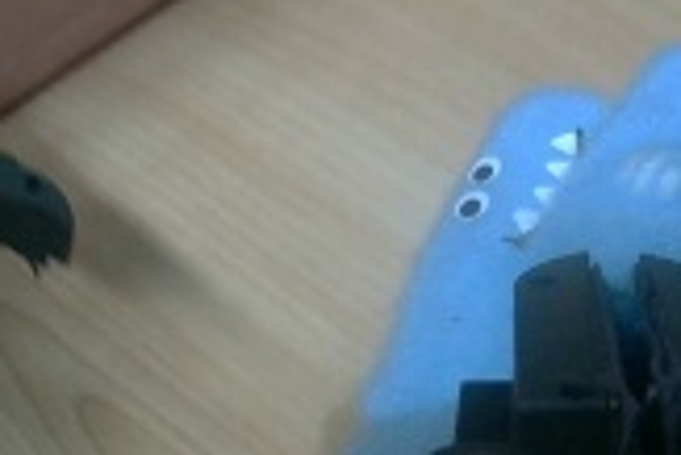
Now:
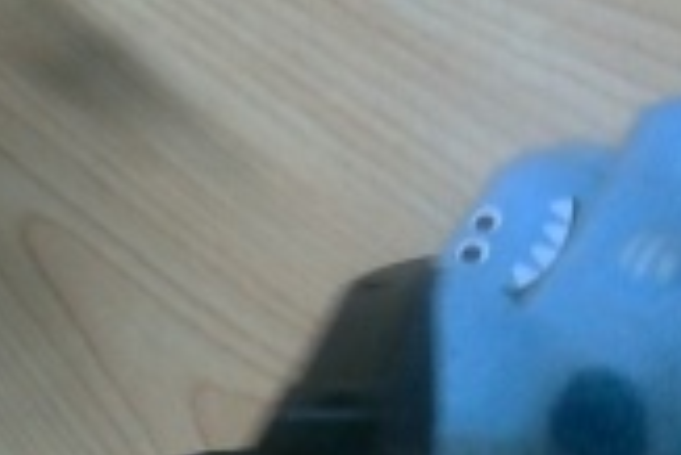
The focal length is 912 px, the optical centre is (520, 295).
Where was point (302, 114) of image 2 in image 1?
[316, 313]
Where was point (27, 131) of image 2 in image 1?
[80, 323]
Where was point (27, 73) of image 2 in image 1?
[78, 271]
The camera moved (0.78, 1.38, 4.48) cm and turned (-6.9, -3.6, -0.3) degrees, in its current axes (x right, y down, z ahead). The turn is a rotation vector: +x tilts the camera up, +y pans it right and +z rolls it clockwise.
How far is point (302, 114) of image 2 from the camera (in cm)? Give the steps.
Same point in image 1: (316, 313)
Lens distortion: small
With the camera's turn undone = (316, 313) rotated by (6.9, 3.6, 0.3) degrees = (375, 202)
Parallax in y = 202 - 114 = 88 px
Pixels from centre = 202 - 295 = -93 px
Depth = (focal length * move down - pixels from centre * move ahead) / parallax = (912 * 1.38 - (-93) * 4.48) / 88 = (1258.56 - (-416.64)) / 88 = 1675.2 / 88 = 19.0 cm
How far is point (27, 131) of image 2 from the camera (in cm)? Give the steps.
Same point in image 1: (80, 323)
Lens distortion: small
With the camera's turn undone = (80, 323) rotated by (6.9, 3.6, 0.3) degrees = (147, 212)
Parallax in x = 147 - 27 = 120 px
Pixels from centre = 147 - 520 = -373 px
Depth = (focal length * move right - pixels from centre * move ahead) / parallax = (912 * 0.78 - (-373) * 4.48) / 120 = (711.36 - (-1671.04)) / 120 = 2382.4 / 120 = 19.9 cm
